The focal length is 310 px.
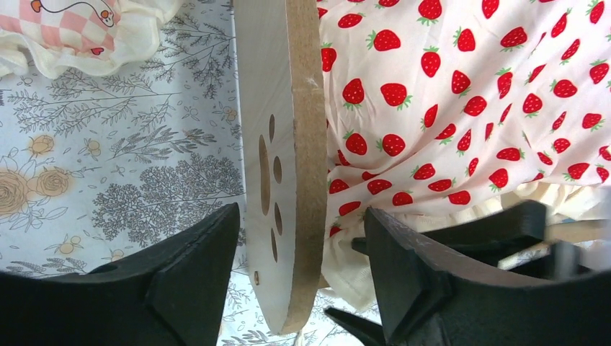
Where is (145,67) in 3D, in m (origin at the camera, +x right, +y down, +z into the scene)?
(-0.176, -0.119, 0.337)

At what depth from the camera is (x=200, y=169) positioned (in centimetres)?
34.5

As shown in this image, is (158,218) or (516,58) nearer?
(516,58)

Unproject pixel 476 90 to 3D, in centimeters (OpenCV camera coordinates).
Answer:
(12.6, -6.4, 22.8)

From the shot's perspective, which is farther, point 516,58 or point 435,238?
point 516,58

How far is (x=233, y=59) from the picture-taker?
14.30 inches

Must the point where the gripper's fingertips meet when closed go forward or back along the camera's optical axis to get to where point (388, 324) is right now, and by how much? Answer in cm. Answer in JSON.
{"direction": "back", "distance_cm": 4.2}

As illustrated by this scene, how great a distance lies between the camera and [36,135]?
30.5 cm

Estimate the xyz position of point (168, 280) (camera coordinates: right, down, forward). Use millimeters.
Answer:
(-33, 25, 73)

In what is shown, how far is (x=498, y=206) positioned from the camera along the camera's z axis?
0.269 meters

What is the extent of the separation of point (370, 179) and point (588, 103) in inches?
8.87

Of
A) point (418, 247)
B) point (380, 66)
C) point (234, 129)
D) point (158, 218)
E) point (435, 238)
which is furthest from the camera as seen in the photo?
point (234, 129)

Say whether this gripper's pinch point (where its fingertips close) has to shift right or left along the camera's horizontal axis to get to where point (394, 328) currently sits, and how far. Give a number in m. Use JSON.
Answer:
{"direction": "right", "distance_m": 0.031}

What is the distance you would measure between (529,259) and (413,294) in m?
0.121

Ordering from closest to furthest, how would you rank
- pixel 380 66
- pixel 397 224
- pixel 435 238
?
pixel 397 224 → pixel 435 238 → pixel 380 66

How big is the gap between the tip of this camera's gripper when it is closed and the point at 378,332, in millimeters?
84

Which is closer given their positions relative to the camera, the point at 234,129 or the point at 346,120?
the point at 346,120

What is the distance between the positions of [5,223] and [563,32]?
520 mm

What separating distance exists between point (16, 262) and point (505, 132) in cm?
46.3

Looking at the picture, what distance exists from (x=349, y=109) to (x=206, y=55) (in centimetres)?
21.7

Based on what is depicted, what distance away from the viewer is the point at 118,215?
32.0 cm

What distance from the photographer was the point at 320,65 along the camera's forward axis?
0.374ft

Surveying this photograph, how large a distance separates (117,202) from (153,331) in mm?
303

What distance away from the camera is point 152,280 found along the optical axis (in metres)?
0.067

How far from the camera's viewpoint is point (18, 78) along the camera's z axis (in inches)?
11.98

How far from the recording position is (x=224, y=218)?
0.403 ft

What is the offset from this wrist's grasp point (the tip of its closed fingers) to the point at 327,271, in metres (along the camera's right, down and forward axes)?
(0.019, 0.057, 0.099)
